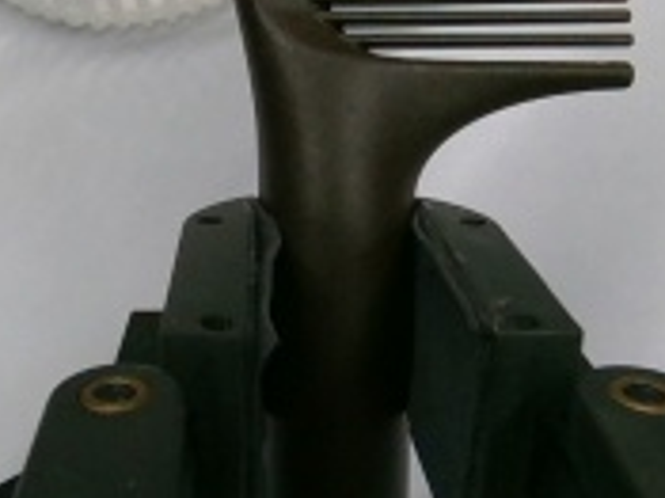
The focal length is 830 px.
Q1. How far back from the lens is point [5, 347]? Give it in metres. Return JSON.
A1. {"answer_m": 0.177}

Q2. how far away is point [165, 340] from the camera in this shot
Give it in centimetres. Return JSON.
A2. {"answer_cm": 7.3}

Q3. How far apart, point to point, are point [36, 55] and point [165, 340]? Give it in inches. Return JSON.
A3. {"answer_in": 6.8}

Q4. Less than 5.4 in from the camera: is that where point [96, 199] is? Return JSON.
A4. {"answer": false}

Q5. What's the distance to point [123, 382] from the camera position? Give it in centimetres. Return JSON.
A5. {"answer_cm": 7.0}

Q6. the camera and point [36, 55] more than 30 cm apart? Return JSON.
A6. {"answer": false}

